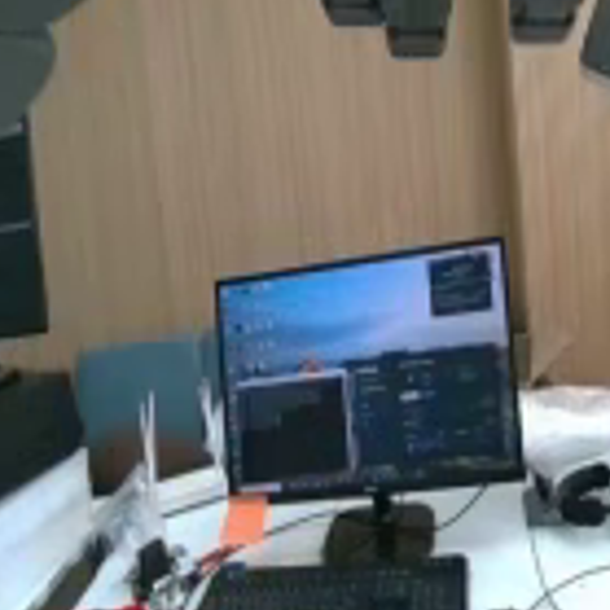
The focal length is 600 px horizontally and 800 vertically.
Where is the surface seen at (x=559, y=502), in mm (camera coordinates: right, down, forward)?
(455, 267, 1041)

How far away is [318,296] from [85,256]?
212.1 centimetres

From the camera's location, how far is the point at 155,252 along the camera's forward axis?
290.0cm

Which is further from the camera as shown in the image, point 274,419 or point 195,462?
point 195,462

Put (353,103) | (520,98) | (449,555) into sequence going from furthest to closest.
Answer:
(353,103) > (520,98) > (449,555)

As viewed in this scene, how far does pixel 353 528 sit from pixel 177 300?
1924 millimetres

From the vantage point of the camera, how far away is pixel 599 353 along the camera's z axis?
2438 mm

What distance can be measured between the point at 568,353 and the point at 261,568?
71.77 inches

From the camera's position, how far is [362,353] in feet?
3.563

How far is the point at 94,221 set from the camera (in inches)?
115.27

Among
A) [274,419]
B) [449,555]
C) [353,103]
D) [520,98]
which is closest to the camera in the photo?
[449,555]

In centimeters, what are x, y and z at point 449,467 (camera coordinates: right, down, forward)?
(25.4, 21.4, 104.1)

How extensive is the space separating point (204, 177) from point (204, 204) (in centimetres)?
9.2

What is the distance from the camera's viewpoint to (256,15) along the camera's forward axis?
2.759 metres

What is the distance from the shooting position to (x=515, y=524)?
1.067 m

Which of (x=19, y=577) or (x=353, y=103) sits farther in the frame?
(x=353, y=103)

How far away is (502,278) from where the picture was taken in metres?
1.013

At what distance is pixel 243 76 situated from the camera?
109.75 inches

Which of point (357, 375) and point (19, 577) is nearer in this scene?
point (357, 375)

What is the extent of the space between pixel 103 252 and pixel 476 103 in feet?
5.938

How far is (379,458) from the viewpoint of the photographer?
1.076 meters

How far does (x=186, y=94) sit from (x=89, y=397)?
1.100 m

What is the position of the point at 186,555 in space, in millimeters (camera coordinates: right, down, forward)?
(-224, 361, 1202)
